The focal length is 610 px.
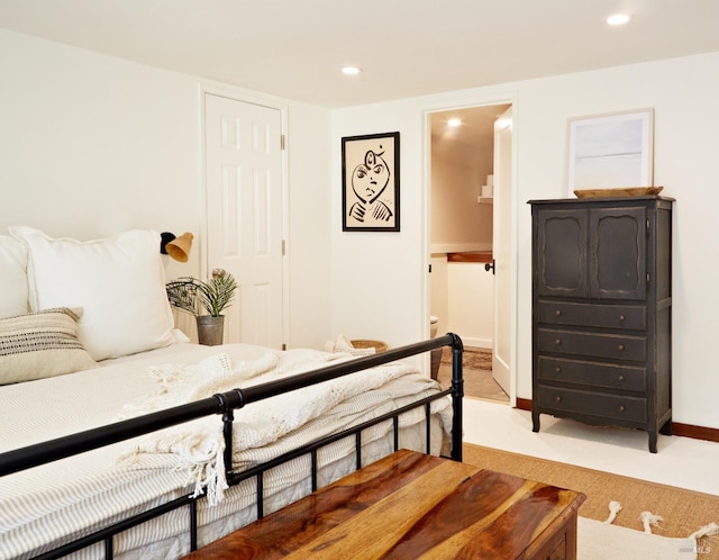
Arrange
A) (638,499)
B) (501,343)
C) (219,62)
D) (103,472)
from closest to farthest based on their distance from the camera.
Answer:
(103,472) < (638,499) < (219,62) < (501,343)

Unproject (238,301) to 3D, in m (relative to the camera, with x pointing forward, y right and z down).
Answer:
(4.27, -0.84, 0.15)

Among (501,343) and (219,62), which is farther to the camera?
(501,343)

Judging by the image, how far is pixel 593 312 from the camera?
3.54m

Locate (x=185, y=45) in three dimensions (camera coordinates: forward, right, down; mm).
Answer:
(3271, -929, -1254)

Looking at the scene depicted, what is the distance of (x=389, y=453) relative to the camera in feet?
6.61

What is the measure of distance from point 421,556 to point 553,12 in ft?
8.24

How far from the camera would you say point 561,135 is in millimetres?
4023

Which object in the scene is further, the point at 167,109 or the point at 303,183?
the point at 303,183

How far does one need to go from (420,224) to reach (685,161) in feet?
6.00

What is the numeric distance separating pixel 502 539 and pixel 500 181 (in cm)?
368

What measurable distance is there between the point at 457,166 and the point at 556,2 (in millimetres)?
4401

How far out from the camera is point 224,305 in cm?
377

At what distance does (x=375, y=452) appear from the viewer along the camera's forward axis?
6.42 ft

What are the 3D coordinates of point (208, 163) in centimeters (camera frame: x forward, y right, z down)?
(401, -99, -76)

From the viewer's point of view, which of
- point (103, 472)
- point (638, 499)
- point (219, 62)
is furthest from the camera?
point (219, 62)

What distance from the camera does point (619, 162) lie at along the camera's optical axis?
3.80 meters

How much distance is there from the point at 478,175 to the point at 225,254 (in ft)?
13.9

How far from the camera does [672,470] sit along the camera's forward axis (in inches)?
124

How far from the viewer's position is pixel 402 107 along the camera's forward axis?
467 cm

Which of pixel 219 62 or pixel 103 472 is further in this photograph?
pixel 219 62

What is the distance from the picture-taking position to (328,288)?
16.7ft

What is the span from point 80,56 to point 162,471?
9.04 feet
